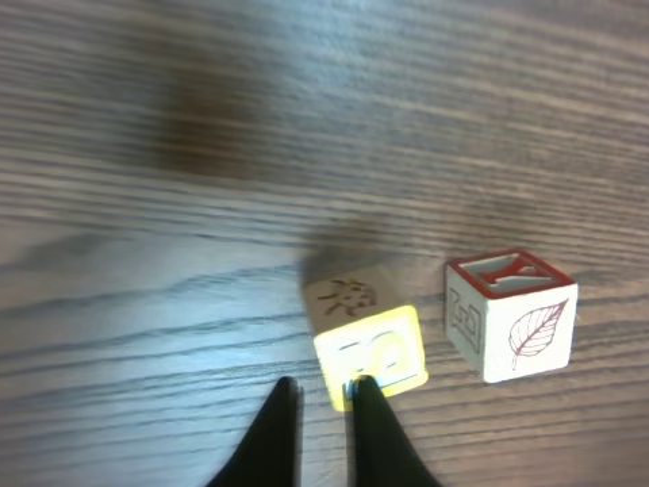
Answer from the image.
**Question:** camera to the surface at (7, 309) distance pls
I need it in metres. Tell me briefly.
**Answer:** From the viewpoint of this photo, the surface at (7, 309) is 0.134 metres away.

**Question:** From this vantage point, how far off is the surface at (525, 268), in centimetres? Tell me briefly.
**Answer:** The surface at (525, 268) appears at a camera distance of 14.4 centimetres.

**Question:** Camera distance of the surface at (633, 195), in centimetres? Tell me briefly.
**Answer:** The surface at (633, 195) is at a depth of 16.0 centimetres.

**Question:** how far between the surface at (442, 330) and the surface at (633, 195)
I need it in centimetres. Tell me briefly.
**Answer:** The surface at (633, 195) lies at a distance from the surface at (442, 330) of about 8.5 centimetres.

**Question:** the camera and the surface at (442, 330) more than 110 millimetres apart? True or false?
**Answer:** True

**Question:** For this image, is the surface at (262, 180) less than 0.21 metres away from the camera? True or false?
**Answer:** True

